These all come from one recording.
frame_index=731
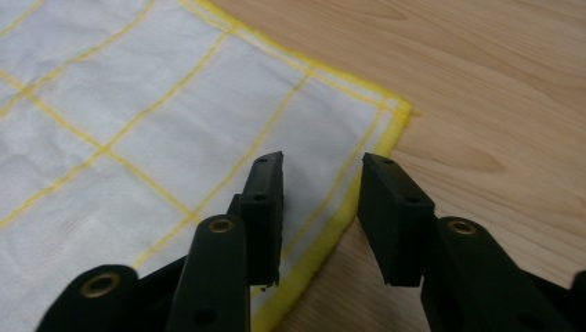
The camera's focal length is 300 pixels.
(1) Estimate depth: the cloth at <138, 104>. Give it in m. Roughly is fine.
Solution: 0.13
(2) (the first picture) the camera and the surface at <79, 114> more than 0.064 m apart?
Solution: yes
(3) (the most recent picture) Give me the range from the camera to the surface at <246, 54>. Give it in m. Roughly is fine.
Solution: 0.15
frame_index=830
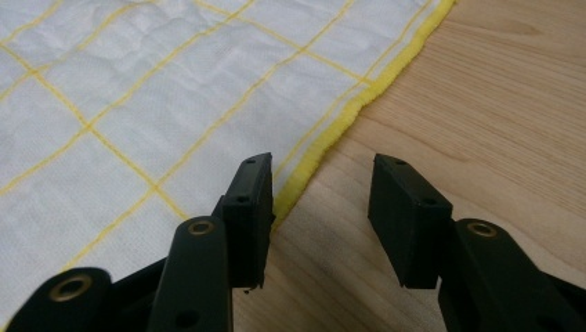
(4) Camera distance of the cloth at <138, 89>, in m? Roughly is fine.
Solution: 0.14
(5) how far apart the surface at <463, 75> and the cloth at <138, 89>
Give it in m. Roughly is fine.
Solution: 0.15
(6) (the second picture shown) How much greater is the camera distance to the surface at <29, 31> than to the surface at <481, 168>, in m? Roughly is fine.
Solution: 0.05
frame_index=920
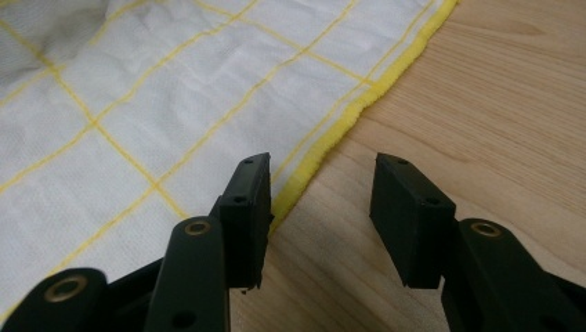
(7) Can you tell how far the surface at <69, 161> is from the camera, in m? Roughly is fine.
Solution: 0.13
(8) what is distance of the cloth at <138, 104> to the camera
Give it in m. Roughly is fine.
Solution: 0.14
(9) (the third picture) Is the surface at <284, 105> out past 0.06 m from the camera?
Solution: yes
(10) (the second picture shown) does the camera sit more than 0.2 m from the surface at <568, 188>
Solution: no
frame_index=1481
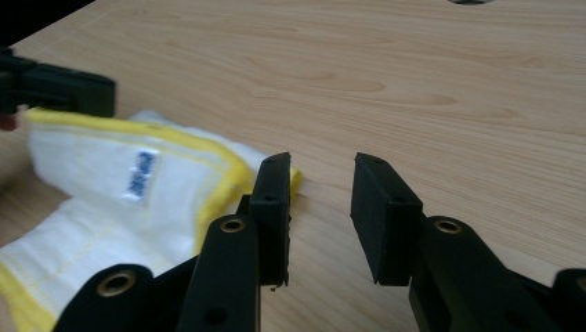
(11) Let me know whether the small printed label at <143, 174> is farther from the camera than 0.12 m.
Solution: yes
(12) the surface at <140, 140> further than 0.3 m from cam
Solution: no
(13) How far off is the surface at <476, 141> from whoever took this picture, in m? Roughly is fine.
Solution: 0.18
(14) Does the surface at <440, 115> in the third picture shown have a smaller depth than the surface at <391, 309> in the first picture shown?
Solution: no
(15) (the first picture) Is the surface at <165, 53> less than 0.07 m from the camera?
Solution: no
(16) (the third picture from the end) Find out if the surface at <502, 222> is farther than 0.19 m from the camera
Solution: no
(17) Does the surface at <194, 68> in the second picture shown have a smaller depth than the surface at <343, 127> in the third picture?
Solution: no
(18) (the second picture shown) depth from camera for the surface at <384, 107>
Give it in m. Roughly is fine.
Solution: 0.13
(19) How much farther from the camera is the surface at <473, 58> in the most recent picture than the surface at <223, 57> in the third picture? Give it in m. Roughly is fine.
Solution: 0.08
